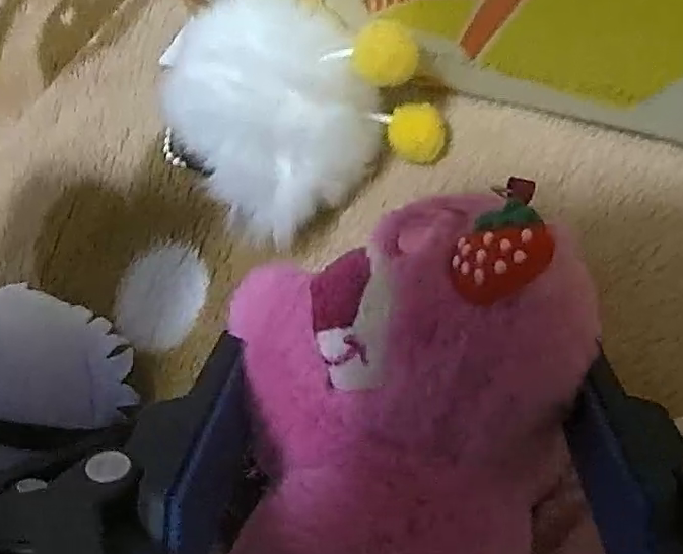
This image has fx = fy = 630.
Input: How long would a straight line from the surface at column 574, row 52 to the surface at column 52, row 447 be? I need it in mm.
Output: About 156 mm, straight-line.
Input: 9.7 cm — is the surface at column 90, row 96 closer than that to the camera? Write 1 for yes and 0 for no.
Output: 0
